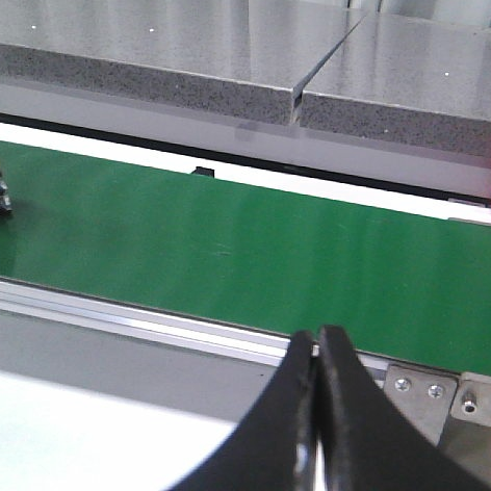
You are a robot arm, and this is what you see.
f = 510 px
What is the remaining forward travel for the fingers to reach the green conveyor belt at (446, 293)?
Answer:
16.6 cm
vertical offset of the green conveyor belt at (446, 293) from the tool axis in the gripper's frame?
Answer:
6.8 cm down
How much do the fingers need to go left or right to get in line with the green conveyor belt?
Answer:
7.3 cm right
